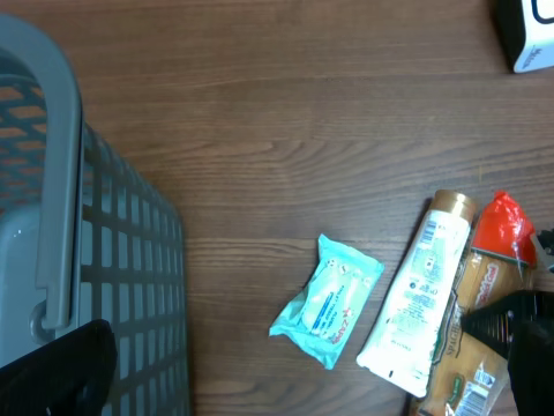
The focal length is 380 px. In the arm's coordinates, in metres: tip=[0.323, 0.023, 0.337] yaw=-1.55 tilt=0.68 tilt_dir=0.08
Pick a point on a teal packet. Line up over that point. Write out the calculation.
Teal packet: at (316, 319)
Where the gripper would land: (318, 306)
Error right in the picture ≈ -0.001 m
Error up in the picture ≈ -0.014 m
Picture right, in the arm's axes = (cos(yaw), sin(yaw)) = (cos(-1.55), sin(-1.55)) = (0.021, -1.000)
Picture up, in the arm's axes = (-sin(yaw), cos(yaw)) = (1.000, 0.021)
Move = error right × picture right + error up × picture up = -0.001 × (0.021, -1.000) + (-0.014) × (1.000, 0.021) = (-0.014, 0.001) m
New position = tip + move = (0.323, 0.023) + (-0.014, 0.001) = (0.309, 0.024) m
Length of the move = √((-0.014)² + 0.001²) = 0.014 m
Lined up to begin with (within 0.02 m)? 0.014 < 0.02, so yes
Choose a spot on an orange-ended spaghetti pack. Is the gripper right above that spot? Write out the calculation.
Orange-ended spaghetti pack: at (470, 377)
Where the gripper would land: (318, 306)
Error right in the picture ≈ 0.153 m
Error up in the picture ≈ -0.067 m
Picture right, in the arm's axes = (cos(yaw), sin(yaw)) = (cos(-1.55), sin(-1.55)) = (0.021, -1.000)
Picture up, in the arm's axes = (-sin(yaw), cos(yaw)) = (1.000, 0.021)
Move = error right × picture right + error up × picture up = 0.153 × (0.021, -1.000) + (-0.067) × (1.000, 0.021) = (-0.064, -0.154) m
New position = tip + move = (0.323, 0.023) + (-0.064, -0.154) = (0.259, -0.131) m
Length of the move = √((-0.064)² + (-0.154)²) = 0.167 m
Lined up (within 0.02 m)? 0.167 ≥ 0.02, so no
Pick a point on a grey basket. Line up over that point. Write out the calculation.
Grey basket: at (59, 258)
Where the gripper would land: (318, 306)
Error right in the picture ≈ -0.114 m
Error up in the picture ≈ 0.026 m
Picture right, in the arm's axes = (cos(yaw), sin(yaw)) = (cos(-1.55), sin(-1.55)) = (0.021, -1.000)
Picture up, in the arm's axes = (-sin(yaw), cos(yaw)) = (1.000, 0.021)
Move = error right × picture right + error up × picture up = -0.114 × (0.021, -1.000) + 0.026 × (1.000, 0.021) = (0.024, 0.115) m
New position = tip + move = (0.323, 0.023) + (0.024, 0.115) = (0.347, 0.138) m
Length of the move = √(0.024² + 0.115²) = 0.117 m
Lined up to begin with (within 0.02 m)? 0.117 ≥ 0.02, so no
